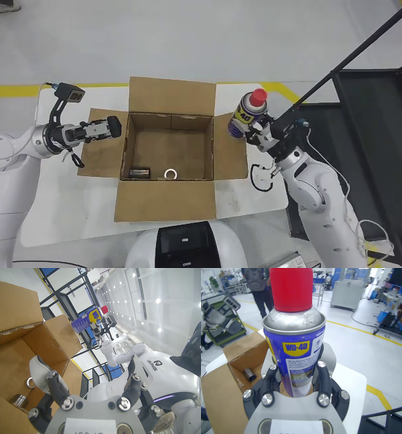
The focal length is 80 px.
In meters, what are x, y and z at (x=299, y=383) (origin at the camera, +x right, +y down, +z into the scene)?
(0.002, 0.051, 0.105)

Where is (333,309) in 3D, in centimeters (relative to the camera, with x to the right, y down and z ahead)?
(144.8, -158.8, 300.1)

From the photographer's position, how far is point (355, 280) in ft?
8.026

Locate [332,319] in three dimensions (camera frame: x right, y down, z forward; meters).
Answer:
(1.100, -0.888, 2.348)

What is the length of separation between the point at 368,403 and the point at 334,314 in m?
2.693

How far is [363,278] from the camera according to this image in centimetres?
248.0

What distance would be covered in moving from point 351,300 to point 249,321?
12.070 ft

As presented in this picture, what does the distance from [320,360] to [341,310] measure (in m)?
3.719

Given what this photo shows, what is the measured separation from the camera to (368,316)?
2.592 metres

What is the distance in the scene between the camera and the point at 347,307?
309.9cm

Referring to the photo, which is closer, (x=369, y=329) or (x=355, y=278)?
(x=369, y=329)

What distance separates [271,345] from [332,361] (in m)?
0.074

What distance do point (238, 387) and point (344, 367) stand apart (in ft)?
1.851

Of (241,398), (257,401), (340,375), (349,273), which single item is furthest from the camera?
(349,273)

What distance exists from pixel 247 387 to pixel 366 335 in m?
2.510

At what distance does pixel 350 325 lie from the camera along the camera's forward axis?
2.108 m

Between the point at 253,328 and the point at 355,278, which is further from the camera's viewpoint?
the point at 355,278

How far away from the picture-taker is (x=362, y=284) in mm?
2253

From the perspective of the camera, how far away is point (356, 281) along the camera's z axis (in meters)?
2.370

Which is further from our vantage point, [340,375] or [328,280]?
[328,280]

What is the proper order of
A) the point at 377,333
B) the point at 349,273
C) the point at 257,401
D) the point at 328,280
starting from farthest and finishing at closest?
1. the point at 328,280
2. the point at 349,273
3. the point at 377,333
4. the point at 257,401

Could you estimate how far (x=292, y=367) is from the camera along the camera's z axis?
8.1 cm

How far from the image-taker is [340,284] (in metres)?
2.616
